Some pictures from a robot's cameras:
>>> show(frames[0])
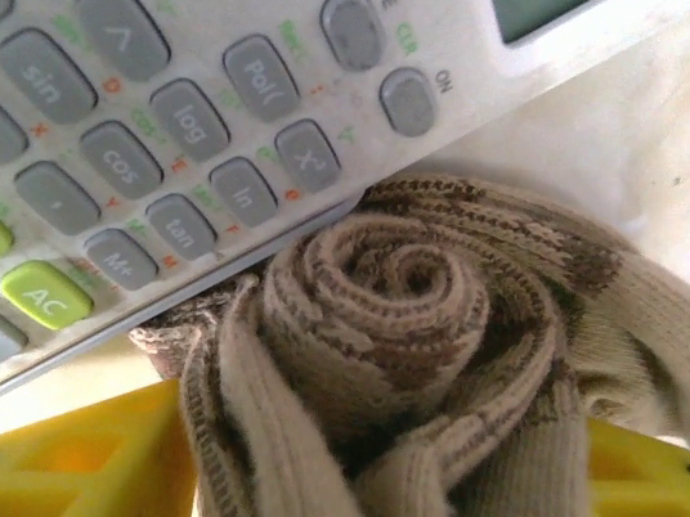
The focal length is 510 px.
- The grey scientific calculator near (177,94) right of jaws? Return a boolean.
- False
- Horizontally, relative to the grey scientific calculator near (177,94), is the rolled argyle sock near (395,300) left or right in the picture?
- Right.
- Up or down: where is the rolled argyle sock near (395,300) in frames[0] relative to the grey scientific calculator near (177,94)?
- Down.
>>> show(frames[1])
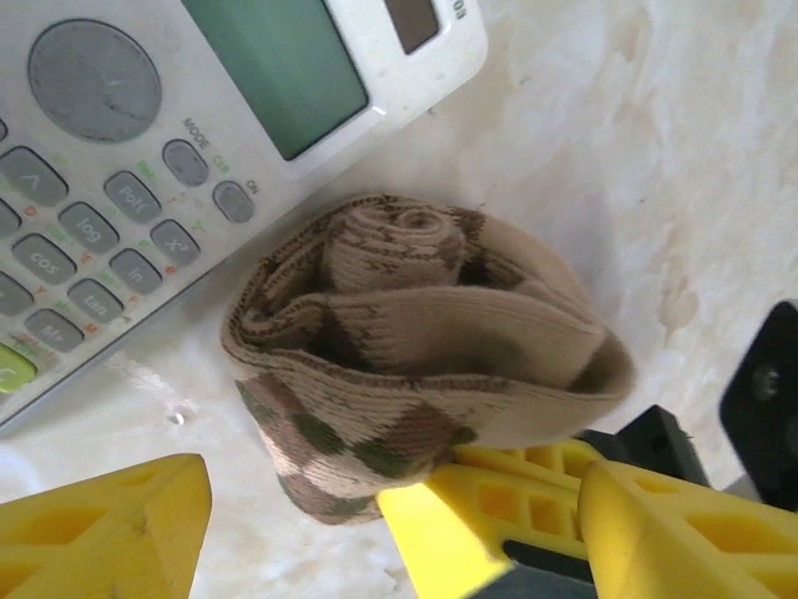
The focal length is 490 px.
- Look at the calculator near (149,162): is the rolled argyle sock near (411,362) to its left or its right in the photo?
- Right.
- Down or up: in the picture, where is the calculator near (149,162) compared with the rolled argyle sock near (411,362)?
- Up.
